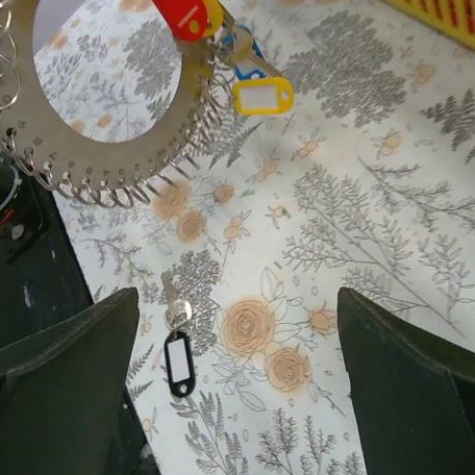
Estimate, in the real 3D scene, the distance from the red-headed key at column 182, row 8 to the black tag at column 178, row 347. Use centimetres. Round it.
=> 22
Along whichever side is longest, how long is the black tag at column 178, row 347, in centimetres? Round it.
=> 5
How far off is the black tag at column 178, row 347 from whoever took this picture, in centimetres? Round it.
=> 30
